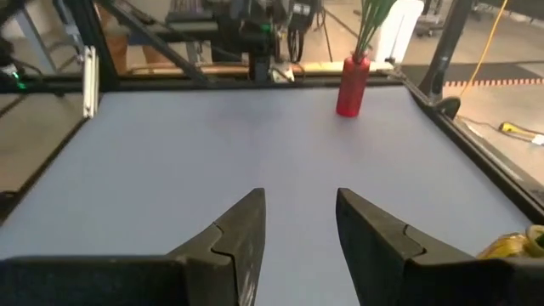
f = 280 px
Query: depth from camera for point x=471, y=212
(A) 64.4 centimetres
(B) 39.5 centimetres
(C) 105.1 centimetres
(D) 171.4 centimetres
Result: (B) 39.5 centimetres
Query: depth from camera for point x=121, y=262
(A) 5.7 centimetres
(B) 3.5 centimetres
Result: (B) 3.5 centimetres
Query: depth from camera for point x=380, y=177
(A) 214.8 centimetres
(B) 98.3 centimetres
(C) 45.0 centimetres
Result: (C) 45.0 centimetres
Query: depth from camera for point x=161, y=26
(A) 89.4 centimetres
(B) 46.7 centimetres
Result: (A) 89.4 centimetres
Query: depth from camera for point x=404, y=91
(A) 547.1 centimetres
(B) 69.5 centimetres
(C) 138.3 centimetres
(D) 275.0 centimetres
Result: (B) 69.5 centimetres
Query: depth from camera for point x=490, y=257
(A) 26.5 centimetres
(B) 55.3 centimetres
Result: (A) 26.5 centimetres
